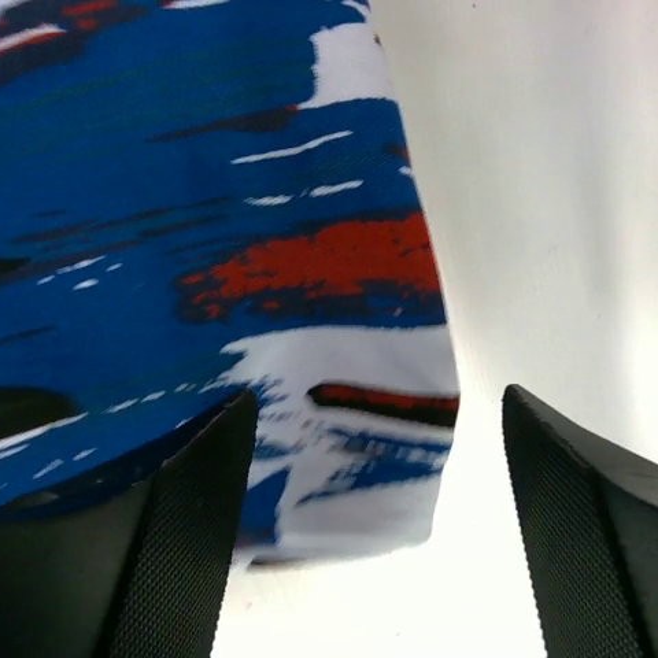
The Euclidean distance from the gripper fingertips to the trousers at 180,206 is 12.8 cm.
